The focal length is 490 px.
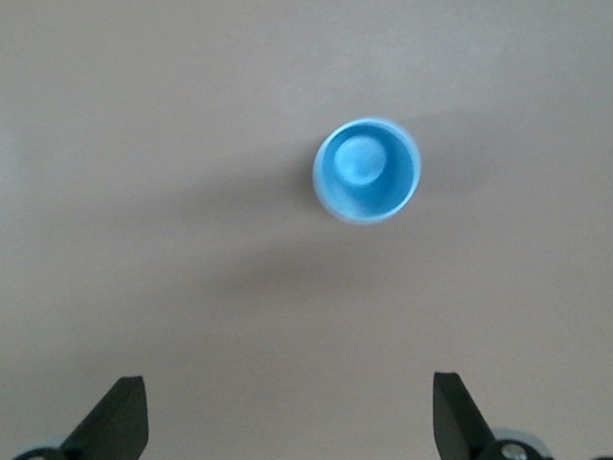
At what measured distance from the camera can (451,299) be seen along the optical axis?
0.49 m

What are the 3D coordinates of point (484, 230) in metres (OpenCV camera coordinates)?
(0.178, 0.000, 0.480)

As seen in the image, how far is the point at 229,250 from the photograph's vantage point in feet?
1.64

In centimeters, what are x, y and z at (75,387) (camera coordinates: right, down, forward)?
(-24.9, 17.0, 53.9)

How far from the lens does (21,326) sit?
528mm

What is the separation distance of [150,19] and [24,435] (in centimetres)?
46.7

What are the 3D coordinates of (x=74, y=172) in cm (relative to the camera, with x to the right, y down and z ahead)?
(-23.2, -5.8, 49.1)

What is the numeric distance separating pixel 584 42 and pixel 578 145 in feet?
0.32

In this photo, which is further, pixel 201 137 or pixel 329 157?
pixel 201 137

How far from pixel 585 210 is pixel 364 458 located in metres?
0.35

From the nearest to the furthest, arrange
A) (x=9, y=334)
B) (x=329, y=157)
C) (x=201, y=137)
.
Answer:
(x=329, y=157) < (x=201, y=137) < (x=9, y=334)

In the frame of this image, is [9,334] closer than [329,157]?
No

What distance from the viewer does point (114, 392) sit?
140 mm

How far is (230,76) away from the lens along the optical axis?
46.4 cm

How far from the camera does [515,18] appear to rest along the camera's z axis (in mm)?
437

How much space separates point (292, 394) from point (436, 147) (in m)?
0.30

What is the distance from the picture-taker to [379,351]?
0.51m

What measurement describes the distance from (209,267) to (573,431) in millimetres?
424

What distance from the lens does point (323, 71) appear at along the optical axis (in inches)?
18.03

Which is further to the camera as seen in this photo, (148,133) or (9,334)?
(9,334)

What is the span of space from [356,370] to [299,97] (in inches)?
11.25

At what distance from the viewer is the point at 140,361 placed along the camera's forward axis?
529mm

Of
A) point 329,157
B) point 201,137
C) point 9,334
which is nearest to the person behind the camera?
point 329,157
